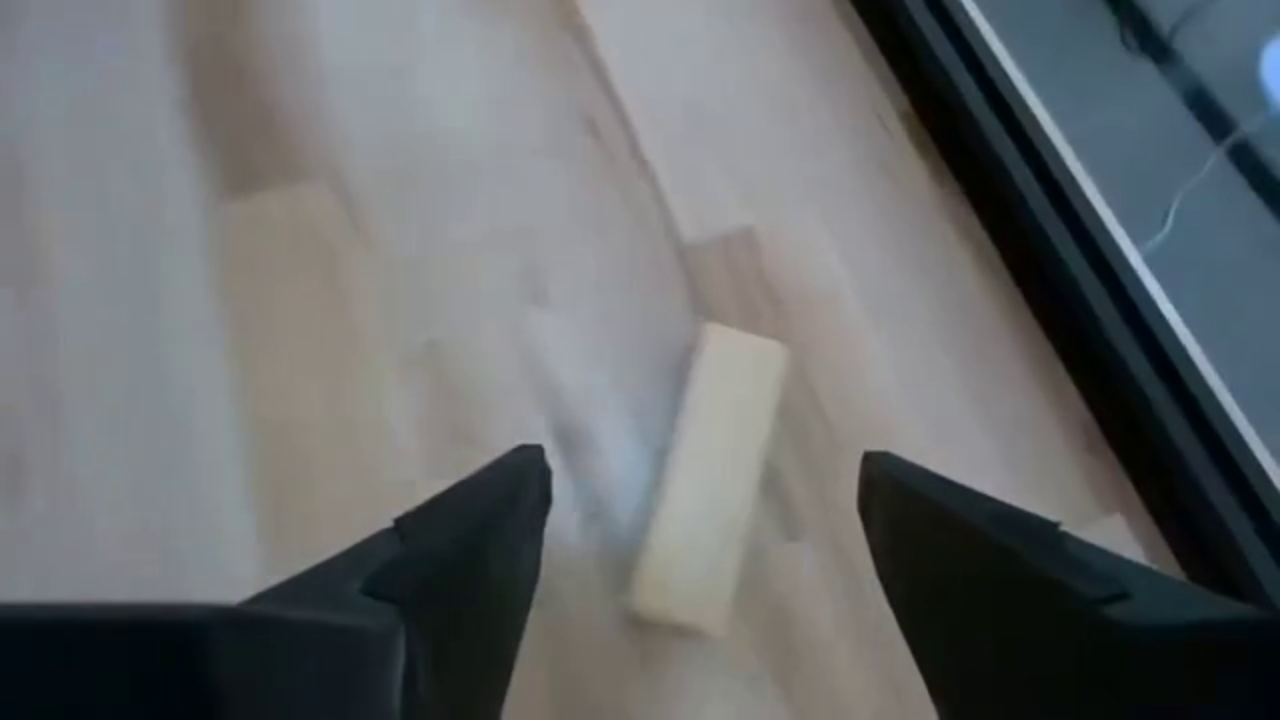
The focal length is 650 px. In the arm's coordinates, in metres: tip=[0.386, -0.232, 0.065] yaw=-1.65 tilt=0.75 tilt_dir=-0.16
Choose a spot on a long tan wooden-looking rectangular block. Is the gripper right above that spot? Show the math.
Long tan wooden-looking rectangular block: pixel (695, 543)
Spot straight below the gripper: (674, 524)
Error right in the picture ~ 0.004 m
Error up in the picture ~ -0.005 m
Picture right, in the arm's axes = (cos(yaw), sin(yaw)) = (cos(-1.65), sin(-1.65)) = (-0.079, -0.997)
Picture up, in the arm's axes = (-sin(yaw), cos(yaw)) = (0.997, -0.079)
Move = error right * picture right + error up * picture up = 0.004 * (-0.079, -0.997) + (-0.005) * (0.997, -0.079) = (-0.005, -0.004) m
Target = tip + move = (0.386, -0.232) + (-0.005, -0.004) = (0.381, -0.236) m
Distance to move = sqrt((-0.005)**2 + (-0.004)**2) = 0.006 m
Lined up (within 0.02 m)? 0.006 < 0.02, so yes
